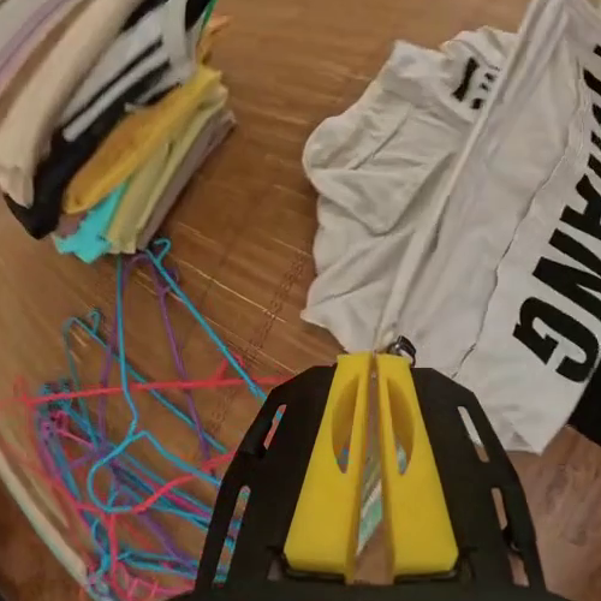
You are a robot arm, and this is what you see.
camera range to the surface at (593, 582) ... 23.1 in.
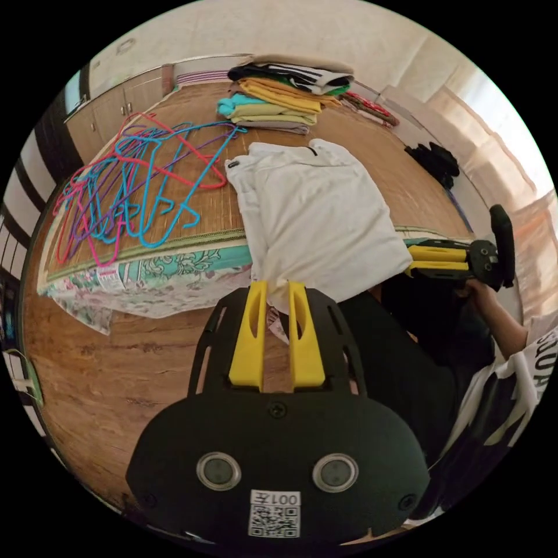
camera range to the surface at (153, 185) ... 9.2 in.
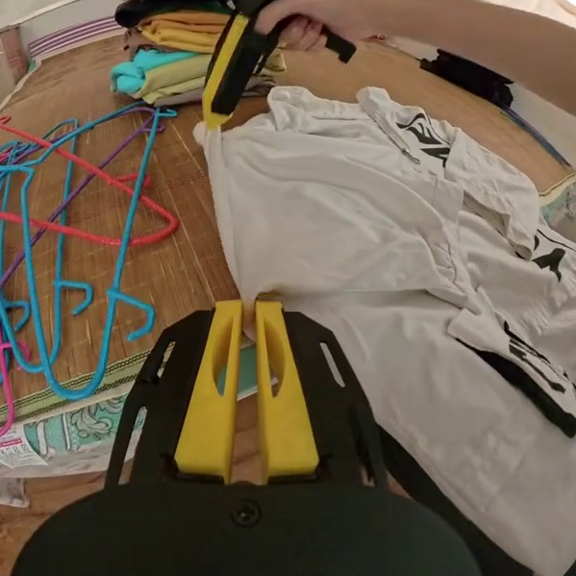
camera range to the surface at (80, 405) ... 6.2 in.
